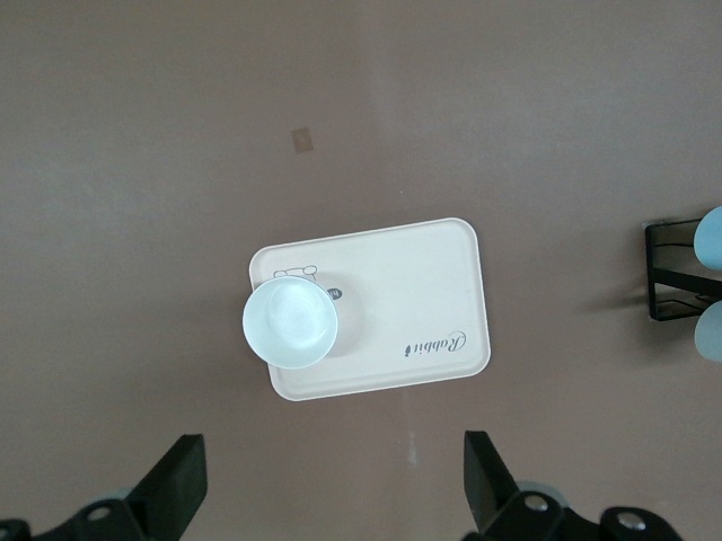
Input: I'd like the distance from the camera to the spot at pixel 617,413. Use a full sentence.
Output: The camera is separated from the spot at pixel 617,413 by 617 mm.
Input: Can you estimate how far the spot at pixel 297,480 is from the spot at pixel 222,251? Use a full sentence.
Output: The actual distance between the spot at pixel 222,251 and the spot at pixel 297,480 is close to 350 mm.
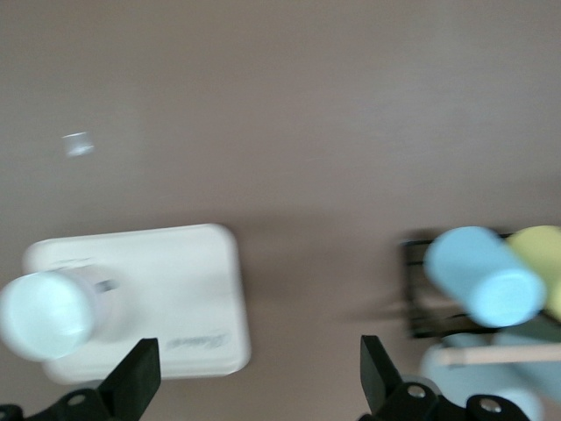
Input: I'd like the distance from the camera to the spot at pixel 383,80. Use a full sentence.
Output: The camera is separated from the spot at pixel 383,80 by 427 mm.
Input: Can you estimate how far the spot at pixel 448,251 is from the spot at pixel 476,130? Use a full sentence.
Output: The actual distance between the spot at pixel 476,130 and the spot at pixel 448,251 is close to 177 mm.
